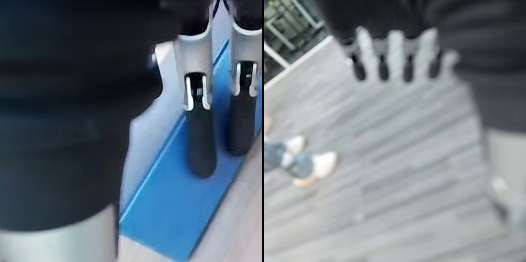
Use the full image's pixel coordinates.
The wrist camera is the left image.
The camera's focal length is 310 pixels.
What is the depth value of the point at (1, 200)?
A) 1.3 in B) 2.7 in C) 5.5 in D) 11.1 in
B
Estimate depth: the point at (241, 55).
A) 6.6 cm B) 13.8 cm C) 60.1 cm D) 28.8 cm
B
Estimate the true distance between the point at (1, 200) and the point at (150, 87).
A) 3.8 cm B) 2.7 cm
A
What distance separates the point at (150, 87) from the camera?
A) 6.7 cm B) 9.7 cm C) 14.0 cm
A
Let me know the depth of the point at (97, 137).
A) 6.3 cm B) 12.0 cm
A
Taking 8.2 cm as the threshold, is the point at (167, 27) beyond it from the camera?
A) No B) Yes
A
